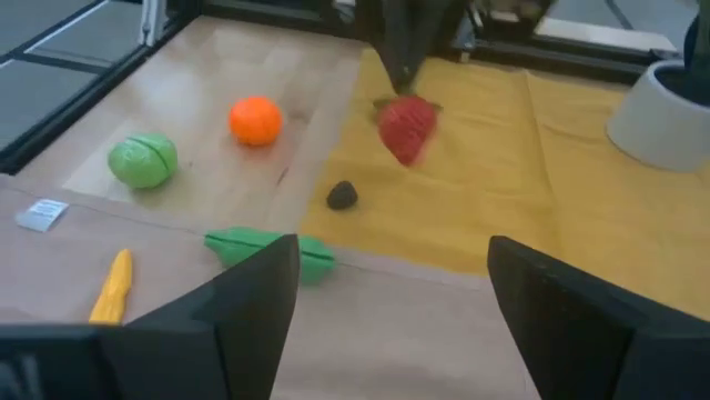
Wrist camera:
Would a 47 mm gap between the fingers be too small for the red strawberry at (407, 116)?
a) No
b) Yes
a) No

Is the small dark ball at (344, 195) too wide to grasp if the fingers open to 40 mm?
a) Yes
b) No
b) No

Down or up in the picture: which way must the small dark ball at (344, 195) go to end up at the red strawberry at (407, 116)?
a) down
b) up
b) up

The red strawberry at (407, 116) is the goal; which way does the small dark ball at (344, 195) move relative to the camera: farther or closer?
a) farther
b) closer
b) closer

